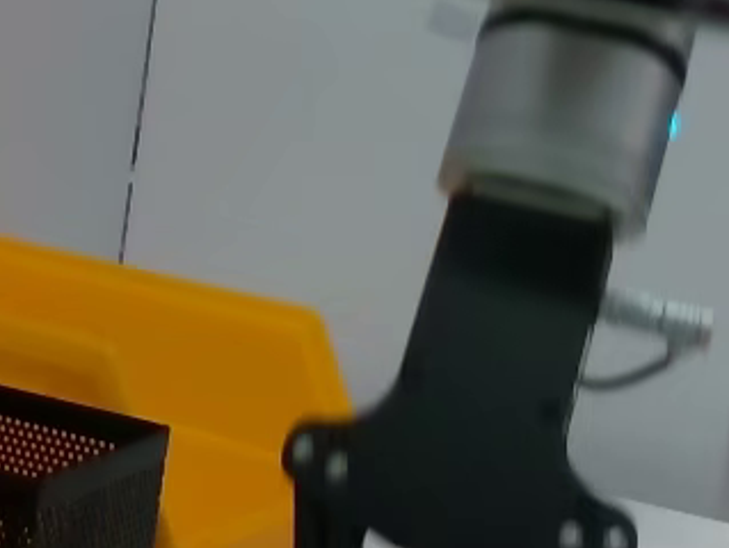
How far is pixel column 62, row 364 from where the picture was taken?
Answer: It's roughly 450 millimetres from the lens.
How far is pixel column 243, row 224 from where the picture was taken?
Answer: It's roughly 902 millimetres from the lens.
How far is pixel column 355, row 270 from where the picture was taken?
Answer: It's roughly 890 millimetres from the lens.
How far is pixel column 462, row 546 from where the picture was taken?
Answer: It's roughly 325 millimetres from the lens.
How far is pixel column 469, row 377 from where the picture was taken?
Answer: It's roughly 330 millimetres from the lens.
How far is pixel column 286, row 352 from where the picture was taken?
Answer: It's roughly 561 millimetres from the lens.
